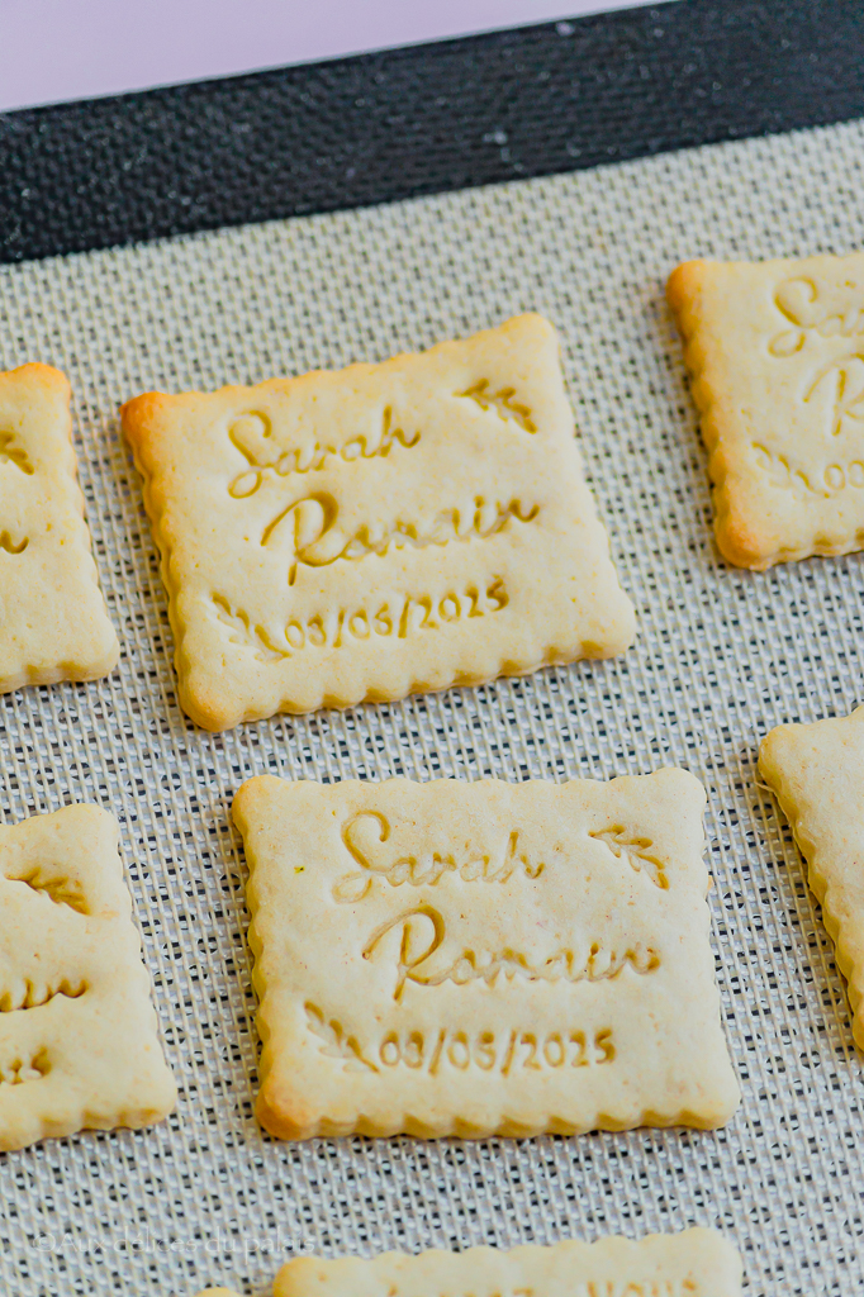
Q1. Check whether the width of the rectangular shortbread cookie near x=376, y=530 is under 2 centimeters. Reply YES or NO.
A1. NO

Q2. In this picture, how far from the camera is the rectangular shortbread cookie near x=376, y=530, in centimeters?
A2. Roughly 29.8 centimeters.

